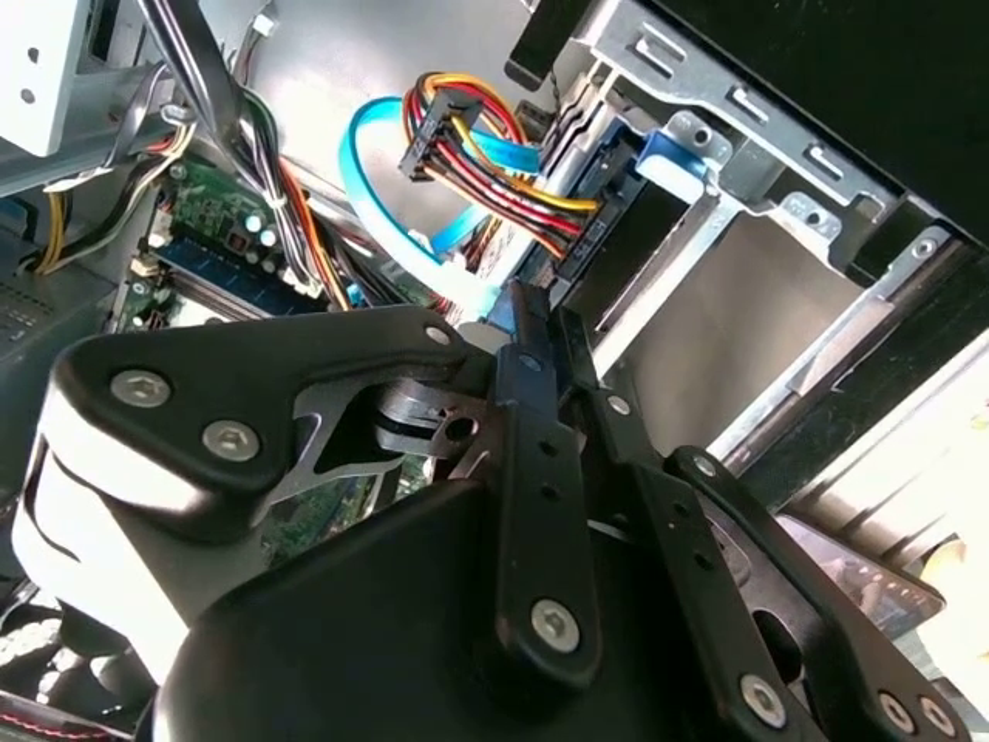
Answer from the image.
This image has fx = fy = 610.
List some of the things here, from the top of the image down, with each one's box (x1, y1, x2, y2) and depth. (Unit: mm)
- multicolored wire bundle: [403, 73, 598, 258]; 150 mm
- black power connector: [399, 88, 482, 182]; 146 mm
- multicolored wire bundle: [238, 88, 351, 311]; 235 mm
- multicolored wire bundle: [19, 124, 195, 275]; 304 mm
- green circuit board: [172, 159, 274, 252]; 304 mm
- green circuit board: [110, 271, 175, 332]; 333 mm
- green circuit board: [263, 479, 371, 567]; 410 mm

